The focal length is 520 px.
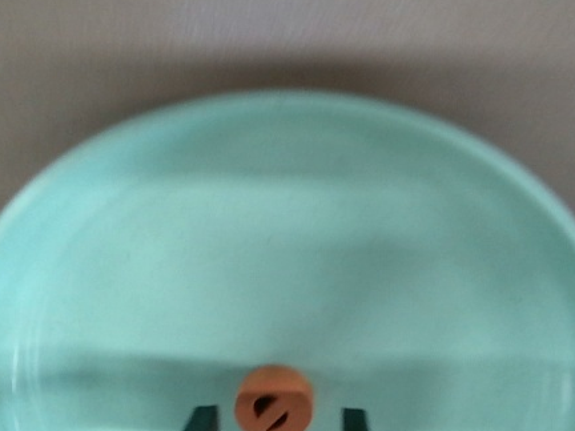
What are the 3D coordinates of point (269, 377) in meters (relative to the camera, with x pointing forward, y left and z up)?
(0.163, 0.006, -0.052)

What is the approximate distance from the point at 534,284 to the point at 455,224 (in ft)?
0.094

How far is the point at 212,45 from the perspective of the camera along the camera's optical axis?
0.470 ft

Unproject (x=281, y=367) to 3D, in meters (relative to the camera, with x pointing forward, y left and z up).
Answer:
(0.165, 0.002, -0.050)

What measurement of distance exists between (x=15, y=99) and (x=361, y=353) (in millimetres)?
127

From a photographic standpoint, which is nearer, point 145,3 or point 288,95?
point 288,95

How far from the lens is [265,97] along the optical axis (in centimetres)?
12.1

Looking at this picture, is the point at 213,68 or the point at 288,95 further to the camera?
the point at 213,68

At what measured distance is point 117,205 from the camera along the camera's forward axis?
0.478 ft

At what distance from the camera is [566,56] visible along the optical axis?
13.8 centimetres

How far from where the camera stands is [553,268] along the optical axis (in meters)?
0.135

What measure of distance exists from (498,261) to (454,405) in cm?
5.4

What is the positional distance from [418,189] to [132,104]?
83 mm

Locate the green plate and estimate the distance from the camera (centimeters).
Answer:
(128, 264), 15.7 centimeters

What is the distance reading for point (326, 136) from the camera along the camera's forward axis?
134mm

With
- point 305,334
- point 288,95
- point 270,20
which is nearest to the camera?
point 288,95

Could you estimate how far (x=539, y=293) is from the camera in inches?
5.60

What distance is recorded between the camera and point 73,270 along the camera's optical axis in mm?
154
